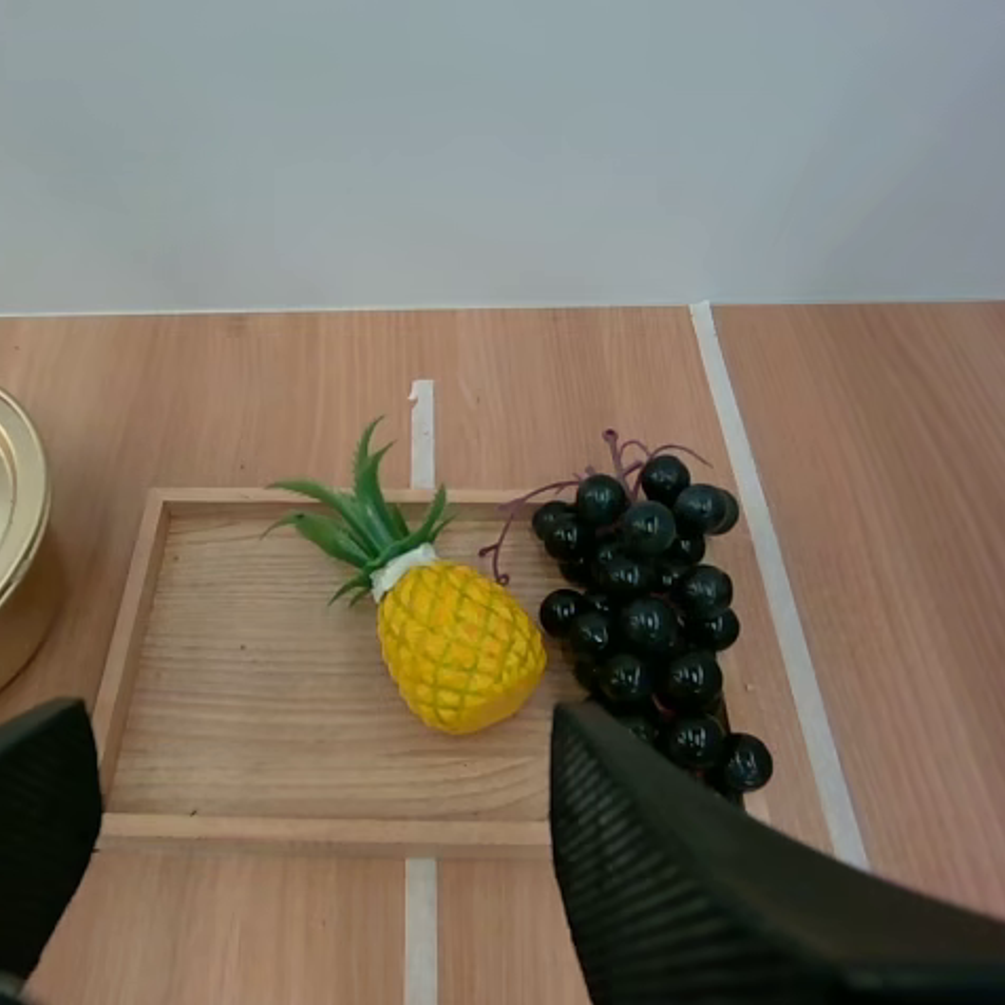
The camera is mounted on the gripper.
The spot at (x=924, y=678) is 0 cm above the table.
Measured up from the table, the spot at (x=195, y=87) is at 14 cm.
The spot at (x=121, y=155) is 10 cm above the table.
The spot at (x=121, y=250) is 5 cm above the table.
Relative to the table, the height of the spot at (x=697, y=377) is 0 cm.
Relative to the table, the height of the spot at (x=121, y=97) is 13 cm.
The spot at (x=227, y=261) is 4 cm above the table.
